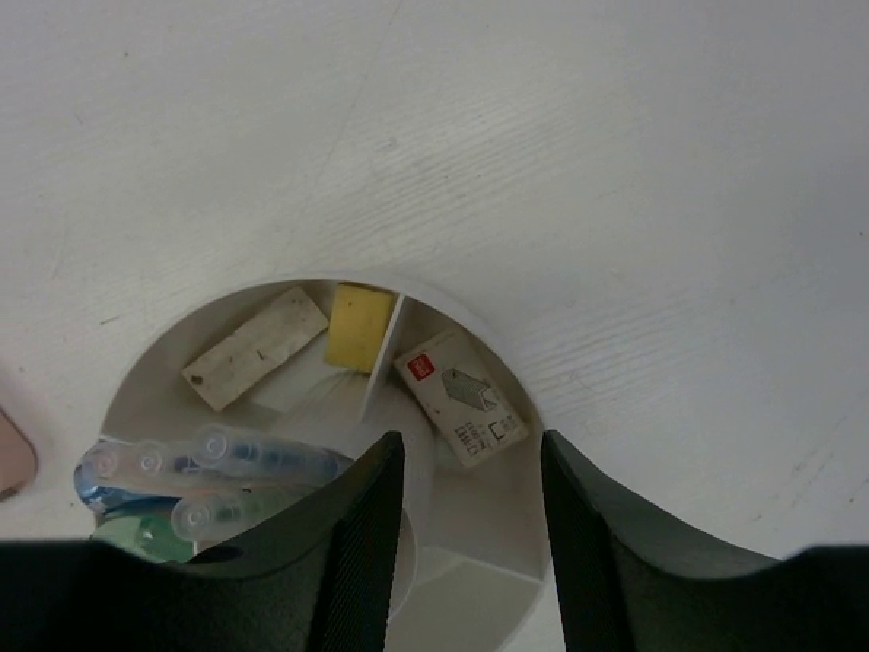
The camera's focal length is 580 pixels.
### If the gripper moved sideways into the white block at x=289, y=321, which side of the gripper, right or left, would trail behind the contact, as the camera sees it? Return JSON.
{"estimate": "right"}

### If the next step is backing off from the white block at x=289, y=321, which way, right or left in the camera image, should the gripper head? Return JSON.
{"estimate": "right"}

